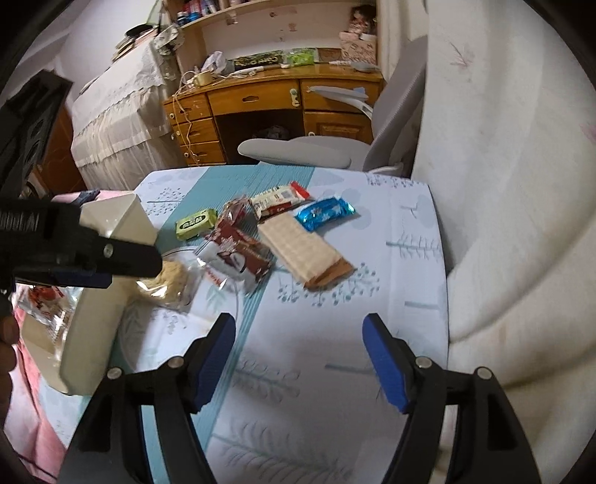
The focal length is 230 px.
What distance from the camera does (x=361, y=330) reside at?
22.5 centimetres

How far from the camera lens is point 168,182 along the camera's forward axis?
1.432ft

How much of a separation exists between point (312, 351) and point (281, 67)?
1.29m

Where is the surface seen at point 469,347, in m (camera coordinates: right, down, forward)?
(0.159, 0.085, 0.157)

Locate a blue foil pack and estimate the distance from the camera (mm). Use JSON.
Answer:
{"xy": [324, 212], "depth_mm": 297}

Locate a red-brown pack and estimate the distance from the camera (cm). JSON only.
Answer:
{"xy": [242, 253], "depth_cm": 25.2}

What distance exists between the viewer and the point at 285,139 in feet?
4.64

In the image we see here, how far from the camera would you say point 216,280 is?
276mm

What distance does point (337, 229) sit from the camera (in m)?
0.30

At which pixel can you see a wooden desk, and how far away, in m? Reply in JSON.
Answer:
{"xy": [275, 100], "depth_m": 0.861}

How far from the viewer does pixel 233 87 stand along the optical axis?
0.83m

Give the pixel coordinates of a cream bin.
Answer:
(97, 328)

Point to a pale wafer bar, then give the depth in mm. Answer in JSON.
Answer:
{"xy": [302, 249], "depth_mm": 273}

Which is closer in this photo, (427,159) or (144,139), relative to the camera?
(427,159)

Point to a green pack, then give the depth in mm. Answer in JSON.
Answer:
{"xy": [195, 223], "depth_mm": 314}

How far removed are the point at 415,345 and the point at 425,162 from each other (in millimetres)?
306

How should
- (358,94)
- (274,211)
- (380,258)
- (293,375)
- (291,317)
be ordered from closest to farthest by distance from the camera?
1. (293,375)
2. (291,317)
3. (380,258)
4. (274,211)
5. (358,94)

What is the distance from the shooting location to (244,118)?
1263 millimetres

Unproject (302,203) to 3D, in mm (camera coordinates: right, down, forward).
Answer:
(5, -79, 331)

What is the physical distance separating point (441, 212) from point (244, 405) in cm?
38.1

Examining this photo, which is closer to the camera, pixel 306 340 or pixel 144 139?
pixel 306 340

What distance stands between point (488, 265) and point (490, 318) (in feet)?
0.16

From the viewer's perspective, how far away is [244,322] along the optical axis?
0.798ft
